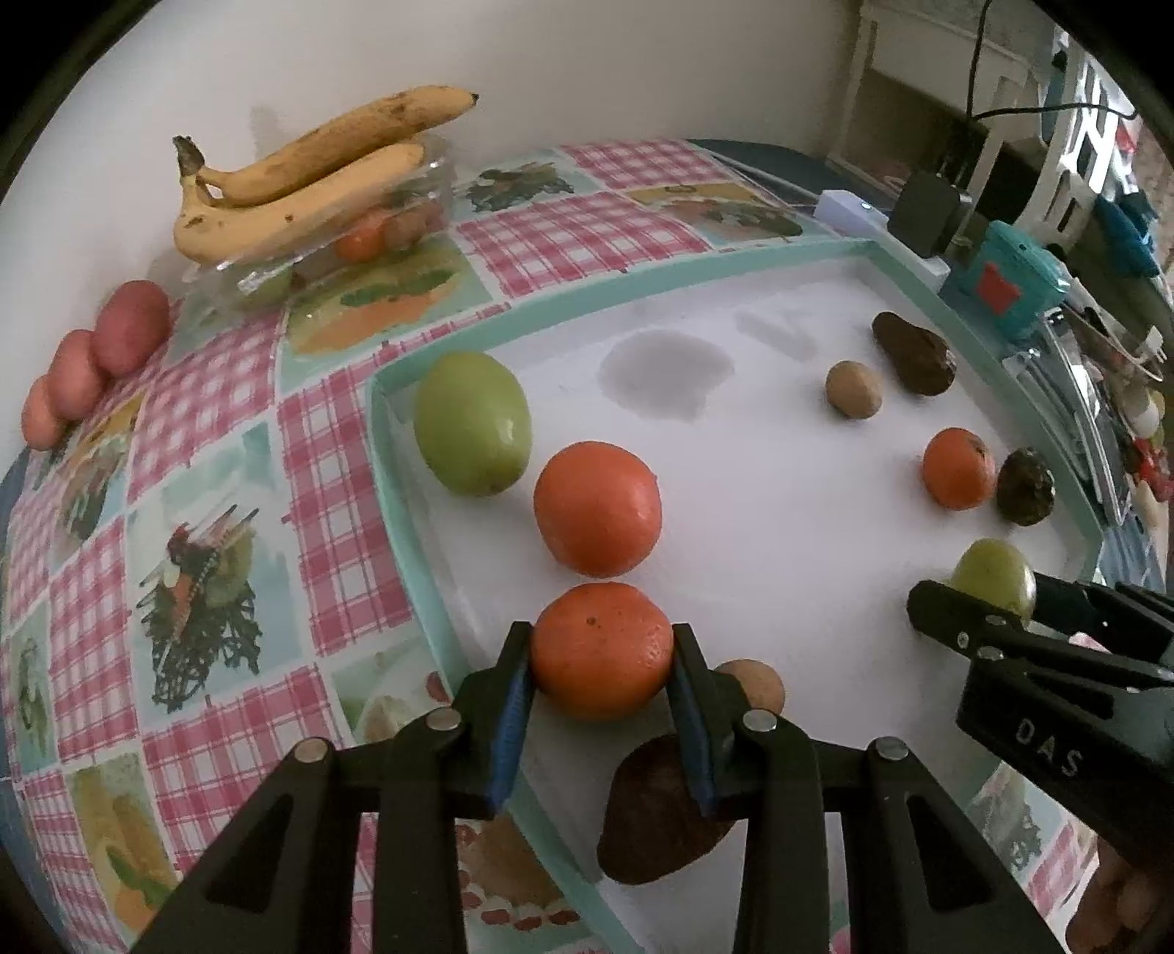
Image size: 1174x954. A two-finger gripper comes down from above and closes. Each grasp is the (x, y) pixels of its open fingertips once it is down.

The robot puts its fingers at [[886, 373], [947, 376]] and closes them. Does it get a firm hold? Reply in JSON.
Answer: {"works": true}

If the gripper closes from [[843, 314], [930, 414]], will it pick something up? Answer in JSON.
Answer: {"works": false, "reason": "slips"}

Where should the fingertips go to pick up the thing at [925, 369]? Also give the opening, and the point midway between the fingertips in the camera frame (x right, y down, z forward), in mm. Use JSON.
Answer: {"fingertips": [[869, 311], [947, 408]], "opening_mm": 70, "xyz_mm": [165, -84, 185]}

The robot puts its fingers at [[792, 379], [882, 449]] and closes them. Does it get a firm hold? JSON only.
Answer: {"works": false, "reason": "slips"}

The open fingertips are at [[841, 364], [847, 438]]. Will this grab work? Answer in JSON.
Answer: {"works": true}

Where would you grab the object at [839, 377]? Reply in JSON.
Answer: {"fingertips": [[804, 365], [890, 434]]}

